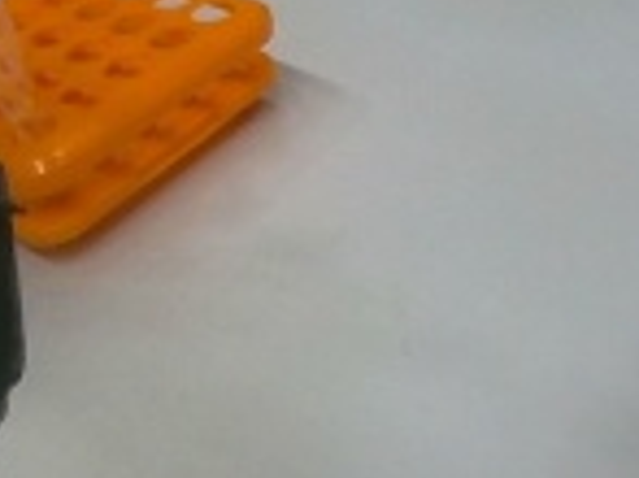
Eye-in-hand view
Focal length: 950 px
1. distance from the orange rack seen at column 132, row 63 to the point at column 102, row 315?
0.10 m
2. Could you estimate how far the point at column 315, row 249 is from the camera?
0.33 m
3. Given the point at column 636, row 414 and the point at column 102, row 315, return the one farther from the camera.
the point at column 102, row 315
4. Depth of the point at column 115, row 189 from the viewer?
0.34 m
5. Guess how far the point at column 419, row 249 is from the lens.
0.33 m
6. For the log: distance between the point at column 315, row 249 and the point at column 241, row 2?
0.11 m
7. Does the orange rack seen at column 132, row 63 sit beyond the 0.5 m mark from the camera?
no
